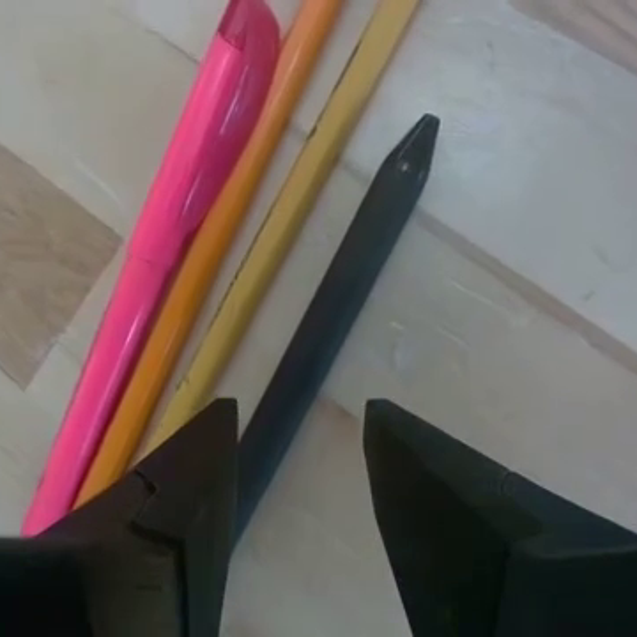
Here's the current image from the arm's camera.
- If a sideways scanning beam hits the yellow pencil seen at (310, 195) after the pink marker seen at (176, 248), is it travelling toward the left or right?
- right
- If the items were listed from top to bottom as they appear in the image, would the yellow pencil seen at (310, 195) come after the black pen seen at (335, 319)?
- no
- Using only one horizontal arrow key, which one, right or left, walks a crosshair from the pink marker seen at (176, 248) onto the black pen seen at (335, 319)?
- right
